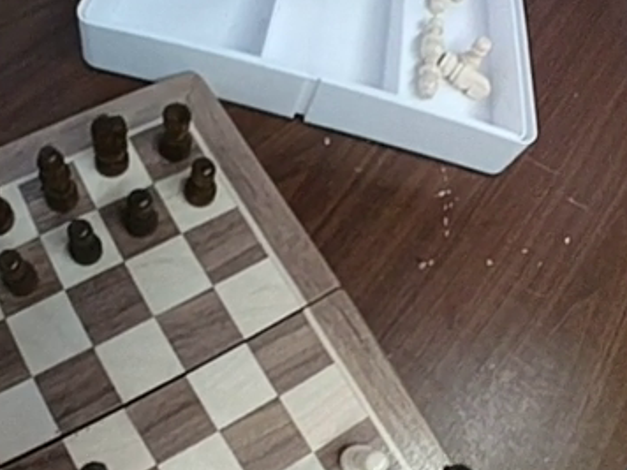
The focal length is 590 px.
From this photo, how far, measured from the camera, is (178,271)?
267mm

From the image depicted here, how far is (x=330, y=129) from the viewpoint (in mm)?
348

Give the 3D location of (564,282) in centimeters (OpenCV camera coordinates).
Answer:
(15.7, 3.1, 34.8)

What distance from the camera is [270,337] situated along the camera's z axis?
26.7cm

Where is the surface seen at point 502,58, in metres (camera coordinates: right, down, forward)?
(0.131, -0.118, 0.381)

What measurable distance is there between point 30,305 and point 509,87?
30.7 centimetres

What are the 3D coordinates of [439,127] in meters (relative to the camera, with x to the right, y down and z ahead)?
(0.072, -0.060, 0.328)

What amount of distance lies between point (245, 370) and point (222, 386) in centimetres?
1.3

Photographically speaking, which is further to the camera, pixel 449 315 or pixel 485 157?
pixel 485 157

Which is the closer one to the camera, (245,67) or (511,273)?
(245,67)

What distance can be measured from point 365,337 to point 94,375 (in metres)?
0.12

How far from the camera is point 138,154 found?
0.28m

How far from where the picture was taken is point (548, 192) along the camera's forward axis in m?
0.37

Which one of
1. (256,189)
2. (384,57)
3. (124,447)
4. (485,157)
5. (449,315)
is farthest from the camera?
(384,57)

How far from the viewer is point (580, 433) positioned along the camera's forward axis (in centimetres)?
31.2

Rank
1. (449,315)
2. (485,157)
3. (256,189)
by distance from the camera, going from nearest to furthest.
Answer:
(256,189) → (449,315) → (485,157)

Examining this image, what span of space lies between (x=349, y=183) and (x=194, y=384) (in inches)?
5.81

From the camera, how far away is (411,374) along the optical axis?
11.91 inches

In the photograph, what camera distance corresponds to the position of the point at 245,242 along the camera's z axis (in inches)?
11.08

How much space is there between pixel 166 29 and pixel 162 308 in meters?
0.18

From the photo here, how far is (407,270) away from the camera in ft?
1.07

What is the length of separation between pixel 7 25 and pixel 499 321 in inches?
13.74
